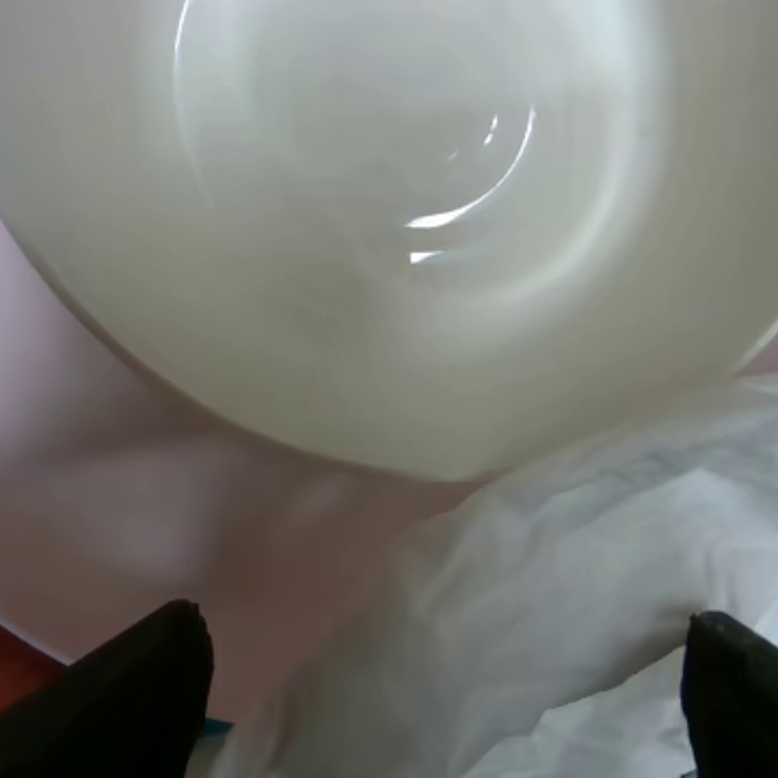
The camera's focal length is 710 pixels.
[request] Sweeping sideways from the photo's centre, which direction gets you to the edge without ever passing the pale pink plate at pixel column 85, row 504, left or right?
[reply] Right
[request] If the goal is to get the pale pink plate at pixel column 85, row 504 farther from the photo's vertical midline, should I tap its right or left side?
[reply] Right
